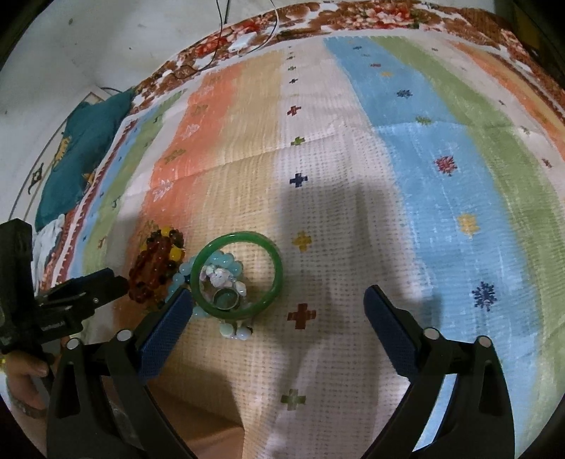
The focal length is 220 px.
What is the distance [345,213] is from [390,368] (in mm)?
116

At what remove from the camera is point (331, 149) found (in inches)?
7.68

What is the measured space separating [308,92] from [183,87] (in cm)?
46.1

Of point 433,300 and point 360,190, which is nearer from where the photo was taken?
point 433,300

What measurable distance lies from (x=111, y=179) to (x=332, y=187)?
0.504 meters

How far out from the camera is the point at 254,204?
198 mm

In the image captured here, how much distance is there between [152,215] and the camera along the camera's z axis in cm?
25.0

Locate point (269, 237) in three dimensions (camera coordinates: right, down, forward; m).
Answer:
(-0.010, 0.005, 0.177)

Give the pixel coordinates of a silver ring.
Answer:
(226, 299)

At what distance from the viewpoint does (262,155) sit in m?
0.226

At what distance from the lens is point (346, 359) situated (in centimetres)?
11.4

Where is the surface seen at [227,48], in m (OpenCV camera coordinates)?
(-0.184, -0.620, 0.526)

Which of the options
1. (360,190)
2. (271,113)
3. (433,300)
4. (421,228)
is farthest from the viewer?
(271,113)

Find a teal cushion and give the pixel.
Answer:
[88,152]

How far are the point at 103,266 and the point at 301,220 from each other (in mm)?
305

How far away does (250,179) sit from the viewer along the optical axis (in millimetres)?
213

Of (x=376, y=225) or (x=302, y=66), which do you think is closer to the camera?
(x=376, y=225)

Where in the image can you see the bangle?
(236,275)

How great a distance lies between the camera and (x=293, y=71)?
31.1 centimetres

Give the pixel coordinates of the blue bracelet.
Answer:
(183, 272)

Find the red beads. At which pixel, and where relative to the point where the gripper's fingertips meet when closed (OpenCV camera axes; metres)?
(155, 265), offset (-0.130, -0.002, 0.065)

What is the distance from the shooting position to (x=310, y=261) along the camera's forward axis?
0.157 m
